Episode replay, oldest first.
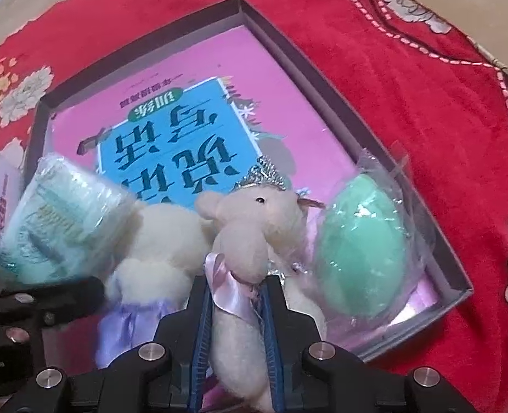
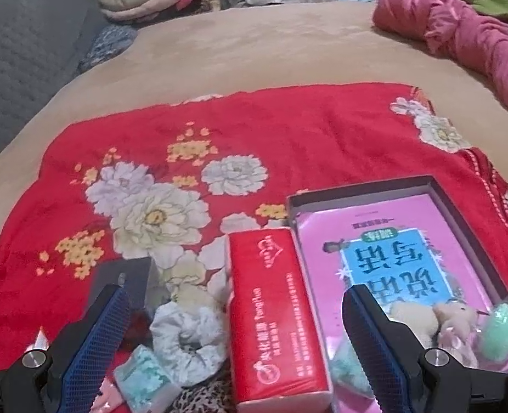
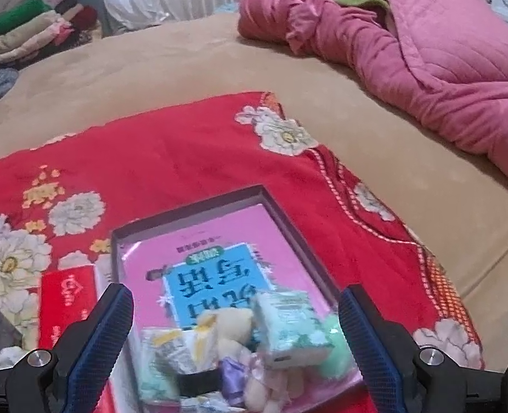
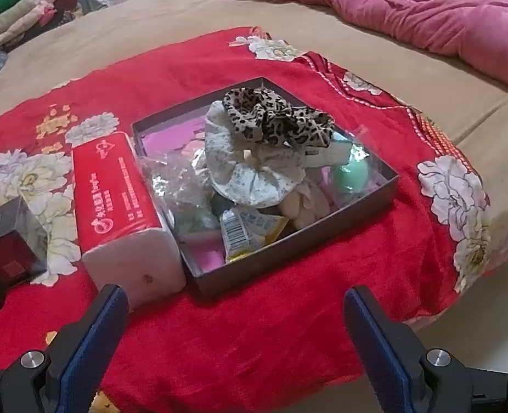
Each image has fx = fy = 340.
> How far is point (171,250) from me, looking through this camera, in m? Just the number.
0.275
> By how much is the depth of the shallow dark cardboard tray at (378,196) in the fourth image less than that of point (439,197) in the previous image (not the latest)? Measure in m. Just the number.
0.154
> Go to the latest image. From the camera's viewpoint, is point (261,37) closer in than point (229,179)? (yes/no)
no
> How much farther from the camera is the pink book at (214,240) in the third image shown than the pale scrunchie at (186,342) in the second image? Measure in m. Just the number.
0.109
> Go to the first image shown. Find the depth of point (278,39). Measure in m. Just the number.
0.239
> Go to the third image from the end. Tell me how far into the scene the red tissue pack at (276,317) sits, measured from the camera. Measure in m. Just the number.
0.273
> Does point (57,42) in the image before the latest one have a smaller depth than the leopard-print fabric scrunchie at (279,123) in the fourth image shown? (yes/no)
no
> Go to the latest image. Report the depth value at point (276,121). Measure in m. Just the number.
0.274
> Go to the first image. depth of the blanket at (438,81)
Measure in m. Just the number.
0.210
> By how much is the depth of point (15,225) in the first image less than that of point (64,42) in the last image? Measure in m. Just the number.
1.032
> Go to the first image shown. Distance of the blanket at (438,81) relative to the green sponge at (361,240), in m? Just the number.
0.159
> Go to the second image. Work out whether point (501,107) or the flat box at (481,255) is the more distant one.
point (501,107)
